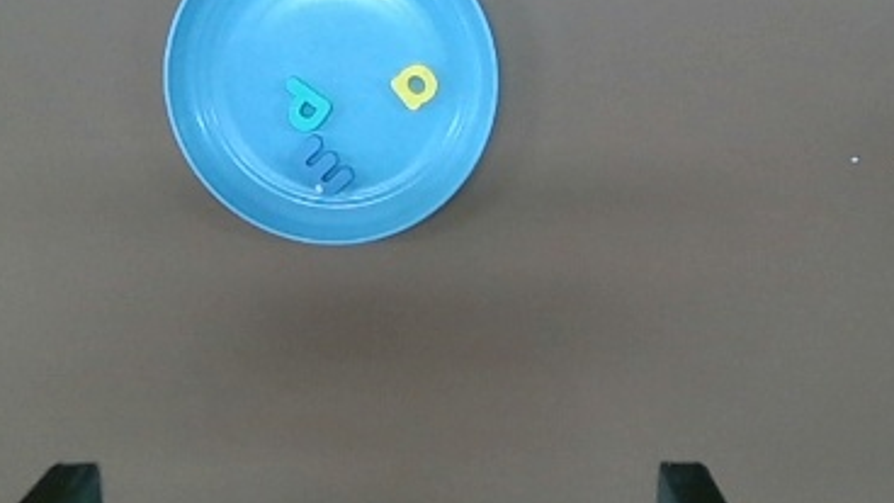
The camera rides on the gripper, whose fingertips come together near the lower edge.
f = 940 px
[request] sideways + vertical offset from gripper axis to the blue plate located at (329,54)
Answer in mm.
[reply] left: 59mm, up: 70mm
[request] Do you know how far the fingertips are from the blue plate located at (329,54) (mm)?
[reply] roughly 424mm
